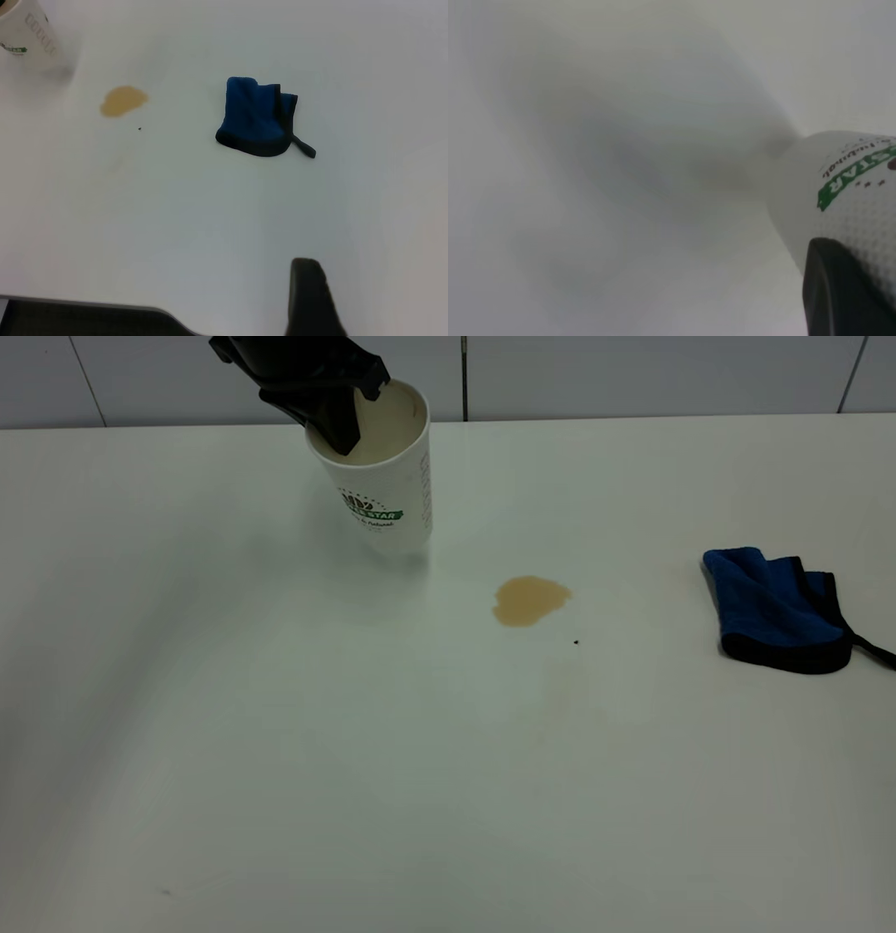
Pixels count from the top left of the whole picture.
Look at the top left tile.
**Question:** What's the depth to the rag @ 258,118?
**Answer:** about 58.2 cm

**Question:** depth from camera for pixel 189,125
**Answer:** about 59.6 cm

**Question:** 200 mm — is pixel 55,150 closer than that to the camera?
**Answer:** no

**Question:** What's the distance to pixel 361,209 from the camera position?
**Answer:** about 51.9 cm

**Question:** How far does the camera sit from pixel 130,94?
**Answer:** about 63.0 cm

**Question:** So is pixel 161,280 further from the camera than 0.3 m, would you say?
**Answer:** yes

